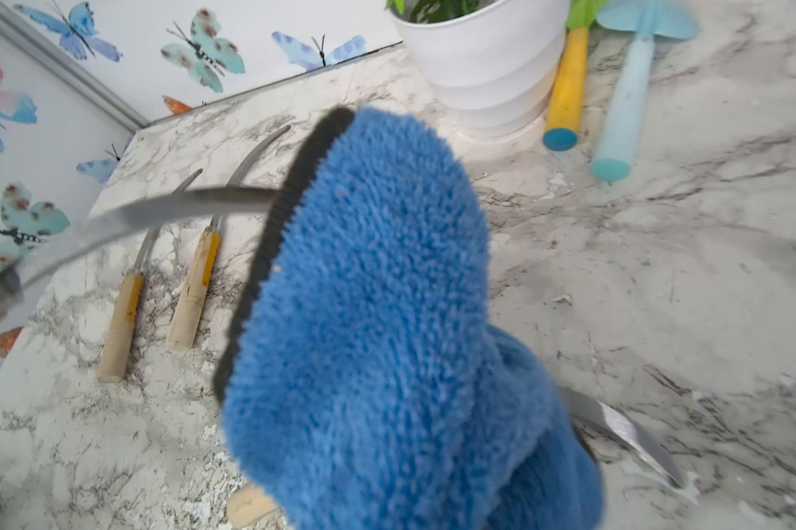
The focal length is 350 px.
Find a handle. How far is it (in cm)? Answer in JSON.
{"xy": [612, 161], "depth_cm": 23.5}
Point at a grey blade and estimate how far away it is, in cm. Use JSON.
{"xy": [589, 410], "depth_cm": 20.0}
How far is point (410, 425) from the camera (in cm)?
4.8
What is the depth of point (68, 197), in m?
0.624
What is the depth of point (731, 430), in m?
0.173
